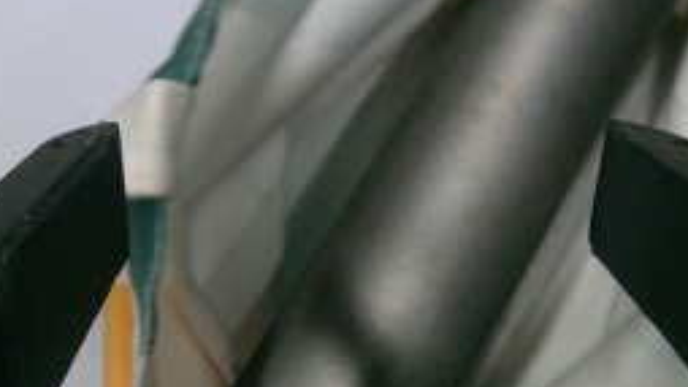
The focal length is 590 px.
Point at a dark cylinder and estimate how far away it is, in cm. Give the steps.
Location: (361, 363)
Edge pixels: (403, 119), (554, 213)
Size in the image = sqrt((554 - 403)^2 + (213 - 119)^2) = 178 px
Real size ≈ 4.7 cm
Distance from the camera = focal length * real size / size in the image = 590 * 4.7 / 178 = 15.6 cm
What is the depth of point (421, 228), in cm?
15.4
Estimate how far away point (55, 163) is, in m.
0.081
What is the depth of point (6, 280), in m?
0.063
